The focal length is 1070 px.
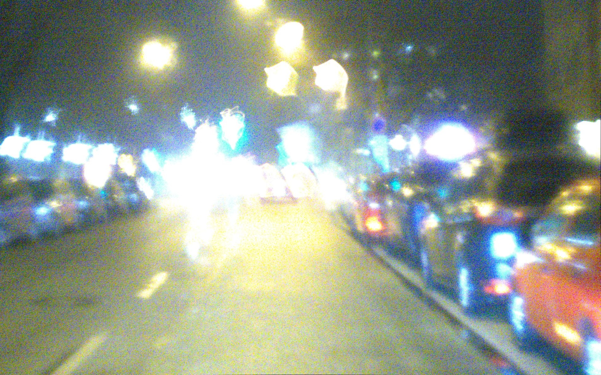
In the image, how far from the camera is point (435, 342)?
9.77 metres

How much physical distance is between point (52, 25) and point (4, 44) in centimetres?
204

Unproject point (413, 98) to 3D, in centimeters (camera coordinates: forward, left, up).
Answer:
(3309, -354, 260)

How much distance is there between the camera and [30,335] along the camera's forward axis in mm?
9961

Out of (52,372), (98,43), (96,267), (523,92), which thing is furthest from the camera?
(98,43)

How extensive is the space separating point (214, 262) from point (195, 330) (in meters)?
7.73

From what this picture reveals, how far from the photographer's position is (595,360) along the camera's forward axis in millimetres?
6288

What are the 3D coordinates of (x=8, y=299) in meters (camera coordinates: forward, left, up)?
(12.44, 3.37, -1.33)

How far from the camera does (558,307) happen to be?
7366mm

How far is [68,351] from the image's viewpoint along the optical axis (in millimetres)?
8928

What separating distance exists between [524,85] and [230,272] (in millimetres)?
22632

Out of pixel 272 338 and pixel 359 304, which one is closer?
pixel 272 338

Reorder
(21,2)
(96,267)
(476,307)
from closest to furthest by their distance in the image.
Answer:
(476,307)
(96,267)
(21,2)

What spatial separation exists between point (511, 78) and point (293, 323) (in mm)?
26462

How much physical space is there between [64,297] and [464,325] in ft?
15.7

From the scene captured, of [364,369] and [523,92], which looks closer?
[364,369]

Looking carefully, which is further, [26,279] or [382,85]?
[382,85]

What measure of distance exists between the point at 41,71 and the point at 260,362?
35.4 metres

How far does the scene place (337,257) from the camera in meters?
18.6

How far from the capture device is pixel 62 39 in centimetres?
4084

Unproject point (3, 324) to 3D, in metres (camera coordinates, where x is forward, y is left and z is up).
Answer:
(10.40, 2.86, -1.35)

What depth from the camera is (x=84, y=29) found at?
41.3 meters

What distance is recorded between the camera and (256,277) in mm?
15558
